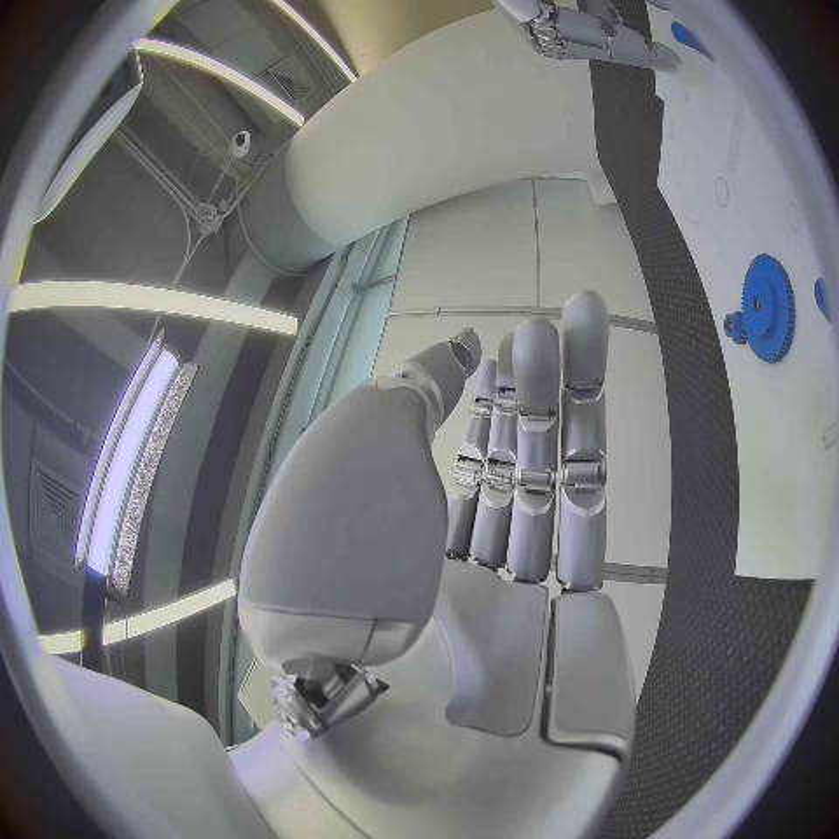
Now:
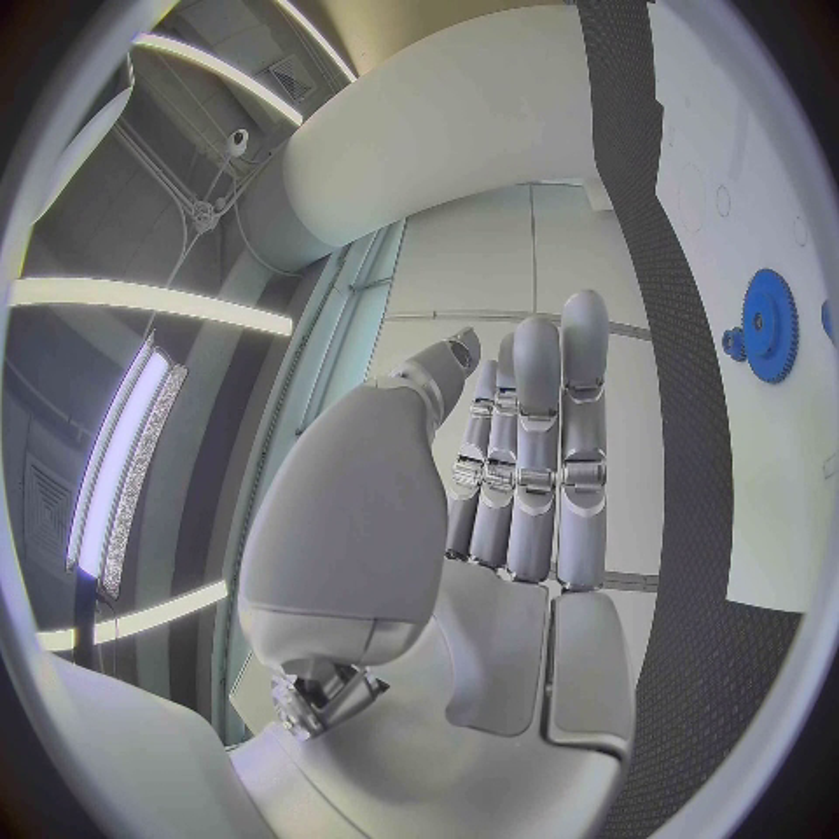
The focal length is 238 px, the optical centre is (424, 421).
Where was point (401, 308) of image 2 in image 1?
[405, 305]
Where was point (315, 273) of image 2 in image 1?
[319, 273]
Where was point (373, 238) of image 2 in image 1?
[376, 236]
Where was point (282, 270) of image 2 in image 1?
[285, 270]
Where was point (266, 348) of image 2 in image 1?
[272, 347]
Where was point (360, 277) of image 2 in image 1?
[364, 275]
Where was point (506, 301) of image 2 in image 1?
[510, 296]
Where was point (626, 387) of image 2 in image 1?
[631, 379]
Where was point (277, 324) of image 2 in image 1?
[282, 323]
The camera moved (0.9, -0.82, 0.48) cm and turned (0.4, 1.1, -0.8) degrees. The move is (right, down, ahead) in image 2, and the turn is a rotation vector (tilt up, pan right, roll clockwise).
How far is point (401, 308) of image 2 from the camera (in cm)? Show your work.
In image 1: (405, 305)
Lens distortion: too large to triangulate
Depth by eye ≈ 135.0 cm
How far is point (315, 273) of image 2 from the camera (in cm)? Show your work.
In image 1: (319, 273)
Lens distortion: too large to triangulate
Depth by eye ≈ 169.5 cm
